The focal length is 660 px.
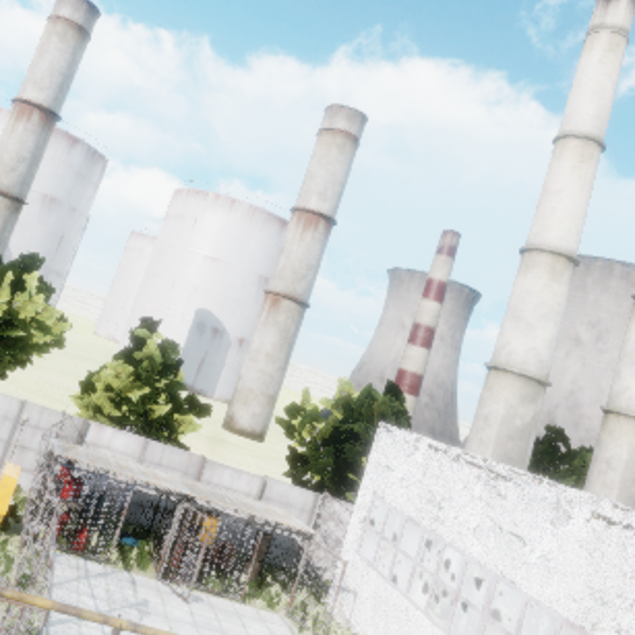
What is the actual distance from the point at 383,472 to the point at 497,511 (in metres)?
7.17

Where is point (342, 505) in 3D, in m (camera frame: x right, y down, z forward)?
(0.77, 8.18, 31.26)

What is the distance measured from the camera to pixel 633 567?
17.7 meters

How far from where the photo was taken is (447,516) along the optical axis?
24365 mm

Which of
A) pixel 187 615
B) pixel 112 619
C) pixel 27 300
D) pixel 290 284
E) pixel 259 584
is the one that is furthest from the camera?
pixel 290 284

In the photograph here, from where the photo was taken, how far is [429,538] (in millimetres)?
31252

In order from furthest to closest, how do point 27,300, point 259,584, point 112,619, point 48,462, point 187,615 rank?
point 27,300 → point 259,584 → point 48,462 → point 187,615 → point 112,619

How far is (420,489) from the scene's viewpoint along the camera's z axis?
26.2 m

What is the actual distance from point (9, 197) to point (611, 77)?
59295 mm

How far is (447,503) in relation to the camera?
80.6ft

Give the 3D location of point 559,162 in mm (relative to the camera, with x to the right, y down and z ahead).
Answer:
(11884, -8060, 35345)

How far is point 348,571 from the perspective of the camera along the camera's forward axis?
29.0 meters

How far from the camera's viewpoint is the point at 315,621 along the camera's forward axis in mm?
26707

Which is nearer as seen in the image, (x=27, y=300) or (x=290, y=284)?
(x=27, y=300)

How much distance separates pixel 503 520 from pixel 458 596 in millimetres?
2985

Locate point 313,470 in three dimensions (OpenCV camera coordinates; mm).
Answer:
(-576, 7863, 36550)

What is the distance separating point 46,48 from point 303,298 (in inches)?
1657

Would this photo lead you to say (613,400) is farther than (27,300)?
Yes

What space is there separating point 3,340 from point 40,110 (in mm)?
47914

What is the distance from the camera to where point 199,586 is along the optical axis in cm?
2570

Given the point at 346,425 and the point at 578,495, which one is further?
the point at 346,425

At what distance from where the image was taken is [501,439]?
1318 inches

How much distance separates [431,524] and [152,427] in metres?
14.3
